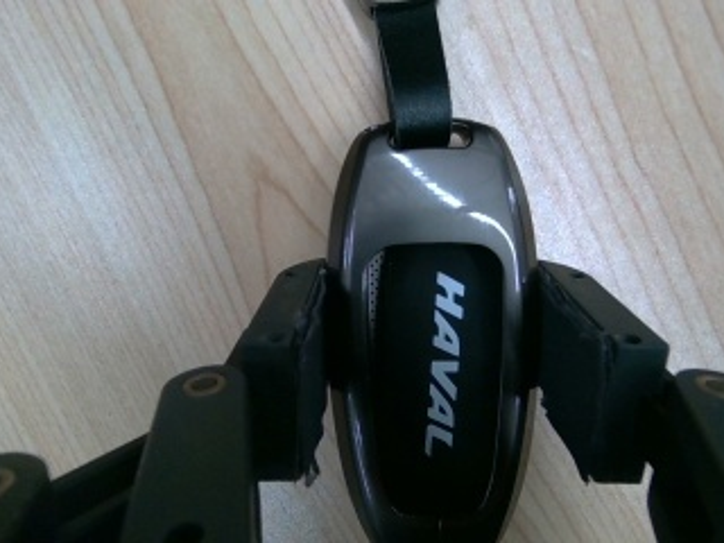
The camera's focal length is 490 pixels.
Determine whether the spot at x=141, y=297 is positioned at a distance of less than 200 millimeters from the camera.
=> yes
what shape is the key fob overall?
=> a long rounded oval
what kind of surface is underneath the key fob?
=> it's a pale surface with a wood grain look.
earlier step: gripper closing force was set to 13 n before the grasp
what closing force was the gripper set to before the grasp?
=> 13 n
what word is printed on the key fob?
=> haval
